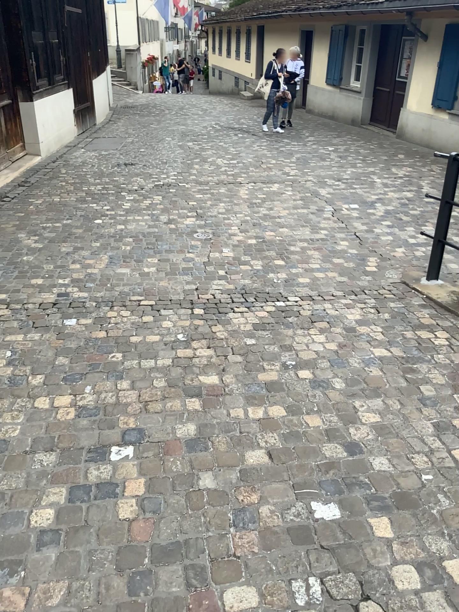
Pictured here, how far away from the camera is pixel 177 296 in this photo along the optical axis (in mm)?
3635

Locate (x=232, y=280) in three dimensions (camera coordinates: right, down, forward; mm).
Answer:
(26, -152, 3943)

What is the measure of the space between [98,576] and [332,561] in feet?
2.45

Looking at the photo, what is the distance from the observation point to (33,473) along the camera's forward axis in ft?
6.57

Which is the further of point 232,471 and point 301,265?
point 301,265

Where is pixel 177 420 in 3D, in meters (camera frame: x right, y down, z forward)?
(-0.24, 0.56, 2.33)

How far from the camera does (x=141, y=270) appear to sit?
13.4 feet

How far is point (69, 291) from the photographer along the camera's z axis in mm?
3654

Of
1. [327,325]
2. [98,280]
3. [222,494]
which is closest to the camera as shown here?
[222,494]

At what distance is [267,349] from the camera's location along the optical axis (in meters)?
2.96

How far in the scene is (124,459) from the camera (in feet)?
6.83

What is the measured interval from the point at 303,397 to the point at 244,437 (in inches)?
17.4

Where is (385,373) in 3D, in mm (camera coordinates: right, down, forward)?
(847, 399, 2754)

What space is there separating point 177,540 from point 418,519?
2.81 ft

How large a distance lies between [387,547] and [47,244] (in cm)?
383

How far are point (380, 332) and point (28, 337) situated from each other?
2152 mm

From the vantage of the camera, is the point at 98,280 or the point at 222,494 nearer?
the point at 222,494

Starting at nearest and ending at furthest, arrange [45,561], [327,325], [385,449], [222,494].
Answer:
1. [45,561]
2. [222,494]
3. [385,449]
4. [327,325]

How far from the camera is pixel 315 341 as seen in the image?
3.06 meters

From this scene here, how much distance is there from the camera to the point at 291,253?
4.49 meters

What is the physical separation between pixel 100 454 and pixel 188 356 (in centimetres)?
89

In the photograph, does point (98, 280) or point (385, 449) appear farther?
point (98, 280)

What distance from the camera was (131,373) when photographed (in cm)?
270
